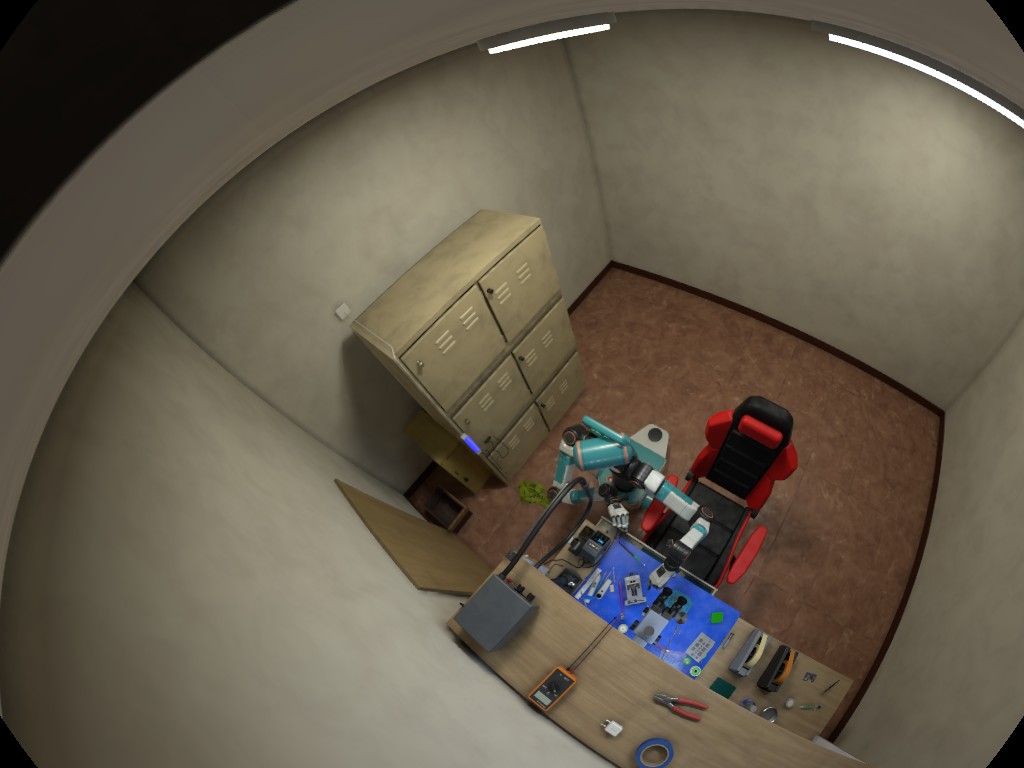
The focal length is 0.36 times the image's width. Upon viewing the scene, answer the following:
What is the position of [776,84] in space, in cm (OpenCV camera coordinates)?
(154.3, -174.7, 122.7)

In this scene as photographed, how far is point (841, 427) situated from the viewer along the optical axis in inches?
78.89

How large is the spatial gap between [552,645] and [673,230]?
10.065 feet

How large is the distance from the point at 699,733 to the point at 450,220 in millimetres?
2624

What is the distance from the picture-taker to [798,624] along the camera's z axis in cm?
145.0

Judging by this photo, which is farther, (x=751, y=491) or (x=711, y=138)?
(x=711, y=138)

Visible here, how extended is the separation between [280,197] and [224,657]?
171.2 centimetres

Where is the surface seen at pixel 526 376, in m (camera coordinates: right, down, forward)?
(0.088, -0.045, 2.226)

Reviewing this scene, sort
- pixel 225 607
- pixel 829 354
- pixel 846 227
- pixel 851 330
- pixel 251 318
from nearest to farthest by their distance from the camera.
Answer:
pixel 225 607 → pixel 251 318 → pixel 846 227 → pixel 851 330 → pixel 829 354

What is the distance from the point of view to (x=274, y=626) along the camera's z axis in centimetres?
45.5

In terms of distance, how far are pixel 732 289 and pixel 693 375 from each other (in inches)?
35.65

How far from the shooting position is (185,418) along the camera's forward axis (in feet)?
2.46

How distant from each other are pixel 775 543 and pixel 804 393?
122.1cm

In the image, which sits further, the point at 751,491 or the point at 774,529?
the point at 774,529

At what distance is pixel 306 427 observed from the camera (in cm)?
191.3

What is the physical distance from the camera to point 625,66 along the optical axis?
1.79m

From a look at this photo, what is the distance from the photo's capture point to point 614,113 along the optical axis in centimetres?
219.3

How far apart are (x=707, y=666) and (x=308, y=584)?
1.54 metres

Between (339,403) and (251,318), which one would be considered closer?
(251,318)

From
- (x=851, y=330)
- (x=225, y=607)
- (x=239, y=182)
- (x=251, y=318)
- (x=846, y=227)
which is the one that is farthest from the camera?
(x=851, y=330)

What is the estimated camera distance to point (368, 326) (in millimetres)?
1655

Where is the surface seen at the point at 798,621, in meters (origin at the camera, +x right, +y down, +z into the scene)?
(1.797, 1.490, 1.461)

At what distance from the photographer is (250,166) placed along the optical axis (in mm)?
1116
